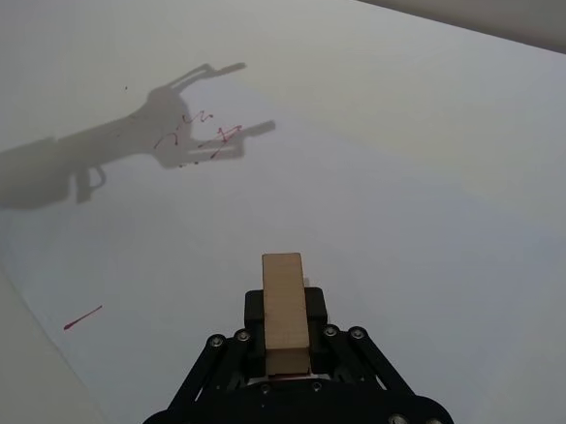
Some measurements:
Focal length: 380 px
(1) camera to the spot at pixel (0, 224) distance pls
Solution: It's 248 millimeters away.
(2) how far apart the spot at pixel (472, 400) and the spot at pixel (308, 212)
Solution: The distance is about 119 millimeters.
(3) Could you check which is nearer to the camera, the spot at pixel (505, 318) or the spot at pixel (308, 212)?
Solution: That's the spot at pixel (505, 318).
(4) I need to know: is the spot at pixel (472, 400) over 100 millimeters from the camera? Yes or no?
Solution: yes
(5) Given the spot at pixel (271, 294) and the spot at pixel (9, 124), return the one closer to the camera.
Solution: Closer: the spot at pixel (271, 294)
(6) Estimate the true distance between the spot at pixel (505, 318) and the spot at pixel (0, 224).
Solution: About 302 millimeters.
